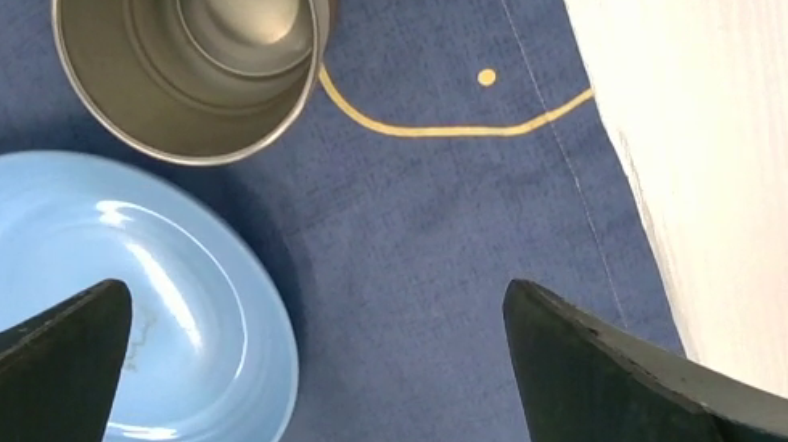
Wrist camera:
Centering the tool tip on the dark blue cloth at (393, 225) calls for a sideways translation of 3.1 cm right.
Aligning the TCP with the light blue plate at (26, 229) requires a shift to the left.
The dark blue cloth appears at a camera distance of 27.8 cm.
